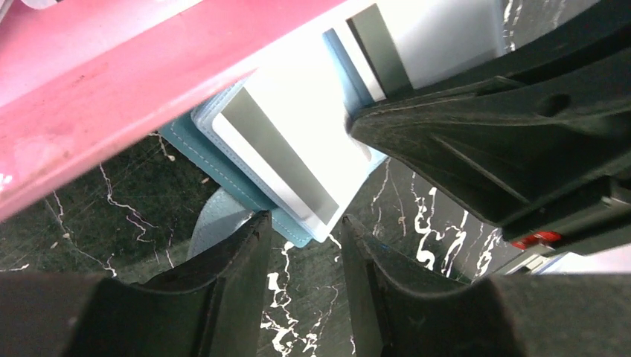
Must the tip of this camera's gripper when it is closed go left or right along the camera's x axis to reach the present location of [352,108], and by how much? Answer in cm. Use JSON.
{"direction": "right", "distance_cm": 2.2}

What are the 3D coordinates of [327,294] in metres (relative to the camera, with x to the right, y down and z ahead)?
(0.013, 0.080, 0.228)

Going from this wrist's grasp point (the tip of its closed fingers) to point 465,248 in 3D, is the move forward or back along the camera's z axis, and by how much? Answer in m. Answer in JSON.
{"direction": "forward", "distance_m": 0.165}

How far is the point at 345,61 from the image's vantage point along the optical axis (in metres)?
0.135

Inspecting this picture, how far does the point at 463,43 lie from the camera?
5.69 inches

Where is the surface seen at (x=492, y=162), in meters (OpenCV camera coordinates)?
(0.073, -0.008, 0.128)

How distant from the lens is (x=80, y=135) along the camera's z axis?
5.1 cm

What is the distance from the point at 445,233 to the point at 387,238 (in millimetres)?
76

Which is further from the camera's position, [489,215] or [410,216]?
[410,216]

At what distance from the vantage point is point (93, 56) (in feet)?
0.317

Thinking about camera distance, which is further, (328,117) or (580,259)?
(580,259)

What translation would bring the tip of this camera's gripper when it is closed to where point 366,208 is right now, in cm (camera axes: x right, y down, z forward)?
(3.8, -0.1, 5.6)

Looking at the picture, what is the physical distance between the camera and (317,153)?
148 mm

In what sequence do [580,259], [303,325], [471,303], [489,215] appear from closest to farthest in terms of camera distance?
1. [471,303]
2. [489,215]
3. [303,325]
4. [580,259]

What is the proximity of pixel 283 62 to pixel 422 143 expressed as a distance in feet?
0.219

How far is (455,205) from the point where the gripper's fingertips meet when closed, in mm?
166

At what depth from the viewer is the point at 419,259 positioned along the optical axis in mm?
275

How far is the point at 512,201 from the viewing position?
0.439 ft

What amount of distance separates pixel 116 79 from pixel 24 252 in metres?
0.090

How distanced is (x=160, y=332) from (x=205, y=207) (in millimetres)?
100

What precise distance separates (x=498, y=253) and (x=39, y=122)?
0.421 metres

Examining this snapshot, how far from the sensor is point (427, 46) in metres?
0.139

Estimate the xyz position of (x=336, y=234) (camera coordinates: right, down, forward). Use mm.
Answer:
(17, 33, 203)

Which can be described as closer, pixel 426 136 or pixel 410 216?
pixel 426 136

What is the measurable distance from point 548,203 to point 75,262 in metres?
0.184

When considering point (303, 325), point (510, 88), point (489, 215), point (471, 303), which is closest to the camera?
point (471, 303)

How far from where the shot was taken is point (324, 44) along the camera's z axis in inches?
5.04
